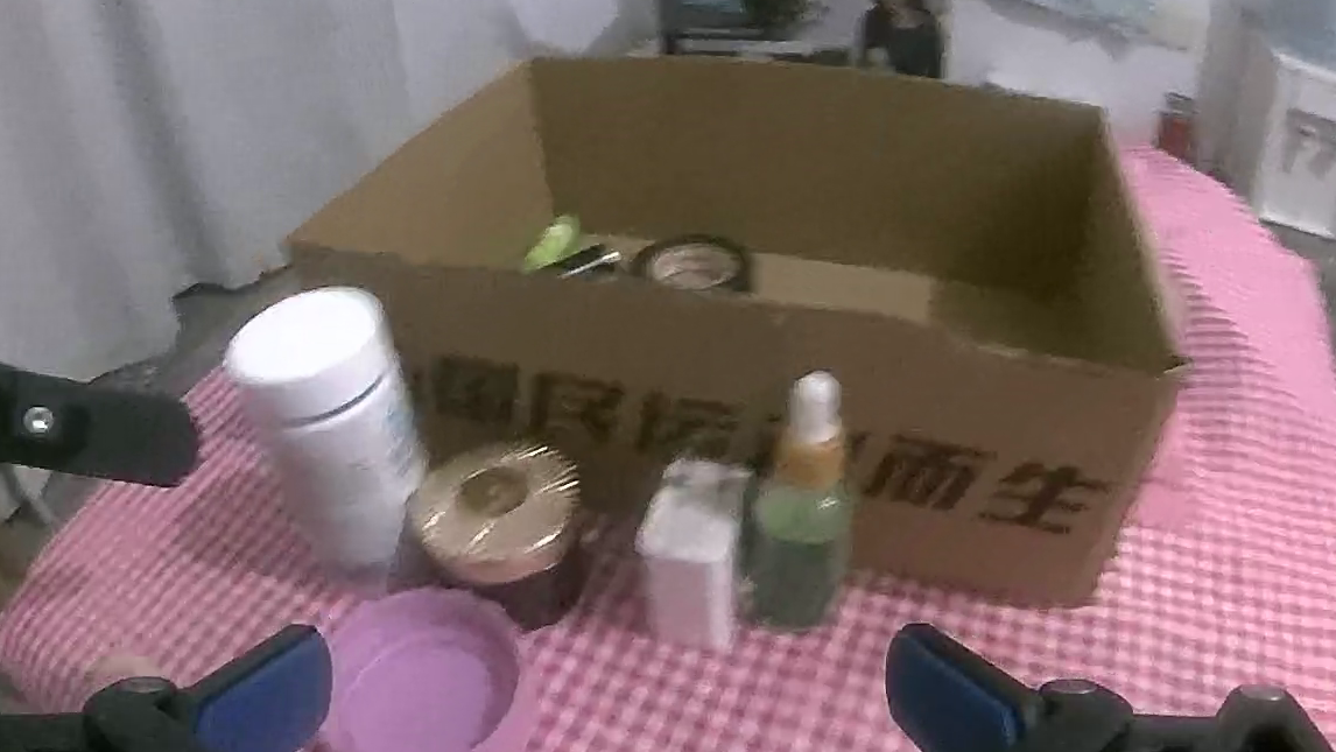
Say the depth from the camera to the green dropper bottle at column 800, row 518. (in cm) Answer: 27
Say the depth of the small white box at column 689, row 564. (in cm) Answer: 27
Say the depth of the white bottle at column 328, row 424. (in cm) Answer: 26
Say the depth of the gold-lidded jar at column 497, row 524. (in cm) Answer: 29
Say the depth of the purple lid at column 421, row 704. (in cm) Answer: 28
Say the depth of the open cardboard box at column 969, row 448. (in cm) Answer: 26
